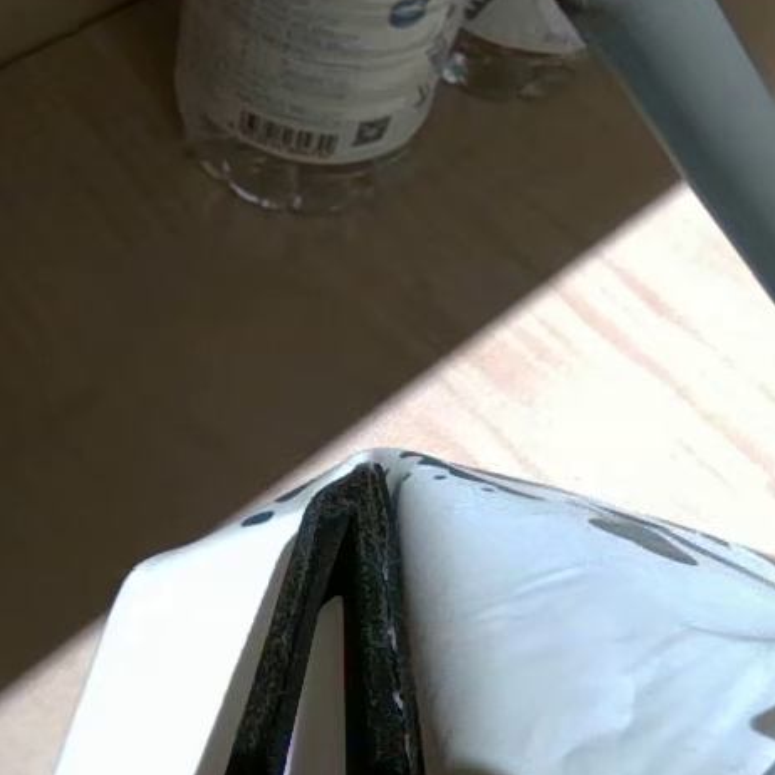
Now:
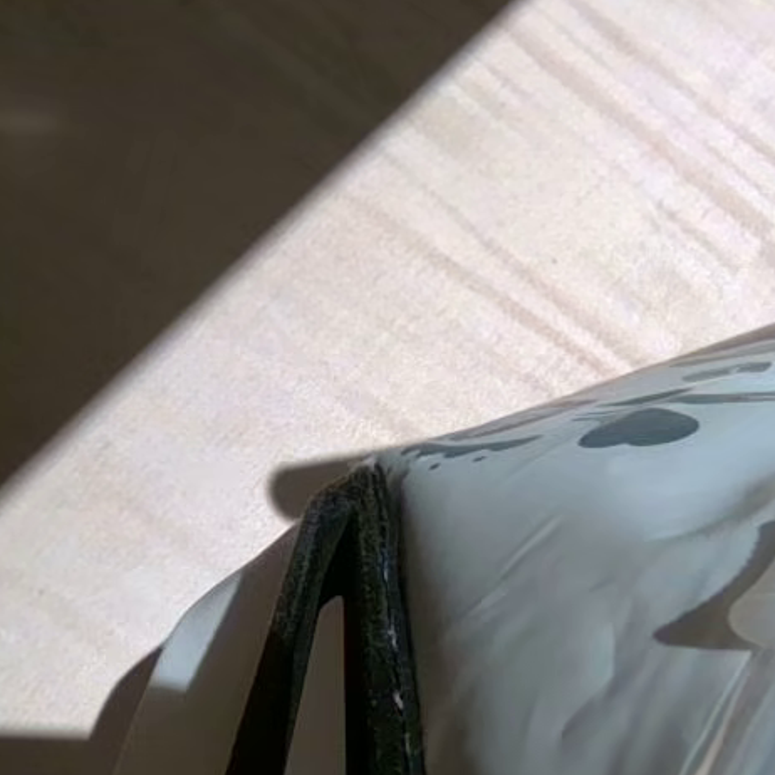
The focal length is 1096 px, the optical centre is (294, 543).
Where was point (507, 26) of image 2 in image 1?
[558, 286]
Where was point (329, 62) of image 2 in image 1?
[405, 308]
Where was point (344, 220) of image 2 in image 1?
[402, 432]
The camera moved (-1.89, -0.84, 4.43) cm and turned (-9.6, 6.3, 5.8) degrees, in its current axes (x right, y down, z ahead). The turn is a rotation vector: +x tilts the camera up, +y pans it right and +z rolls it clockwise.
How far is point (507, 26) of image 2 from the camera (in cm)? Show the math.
In image 1: (558, 286)
Lens distortion: small
Corrected for the turn = (558, 286) rotated by (9.6, -6.3, -5.8) degrees = (407, 69)
Disparity in x = 407 − 507 = -100 px
Pixels from centre = 407 − 294 = 113 px
Depth = (focal length × move right − pixels from centre × move ahead) ÷ disparity = (1096 × (-1.89) − 113 × 4.43) ÷ (-100) = (-2071.44 − 500.59) ÷ (-100) = -2572.03 ÷ (-100) = 25.7 cm
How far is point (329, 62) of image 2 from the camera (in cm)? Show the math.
In image 1: (405, 308)
Lens distortion: small
Corrected for the turn = (405, 308) rotated by (9.6, -6.3, -5.8) degrees = (252, 104)
Disparity in x = 252 − 329 = -77 px
Pixels from centre = 252 − 294 = -42 px
Depth = (focal length × move right − pixels from centre × move ahead) ÷ disparity = (1096 × (-1.89) − (-42) × 4.43) ÷ (-77) = (-2071.44 − (-186.06)) ÷ (-77) = -1885.38 ÷ (-77) = 24.5 cm
